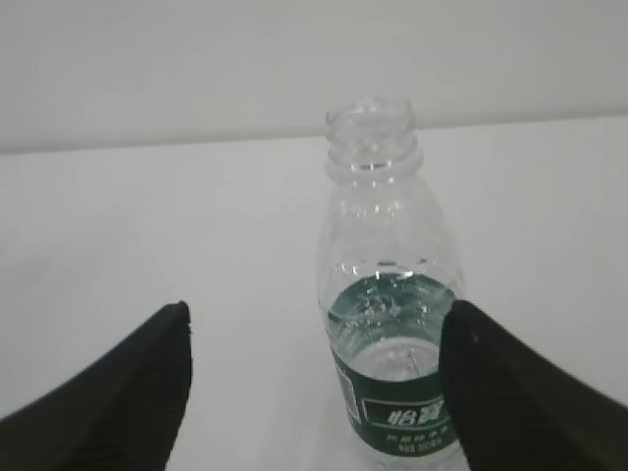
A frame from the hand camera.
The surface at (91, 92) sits 57 centimetres from the camera.
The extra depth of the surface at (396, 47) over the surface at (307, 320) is 15 centimetres.
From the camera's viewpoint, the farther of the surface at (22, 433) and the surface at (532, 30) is the surface at (532, 30).
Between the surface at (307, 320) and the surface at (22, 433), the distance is 26 centimetres.
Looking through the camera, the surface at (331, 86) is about 52 centimetres away.
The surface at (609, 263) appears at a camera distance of 32 centimetres.
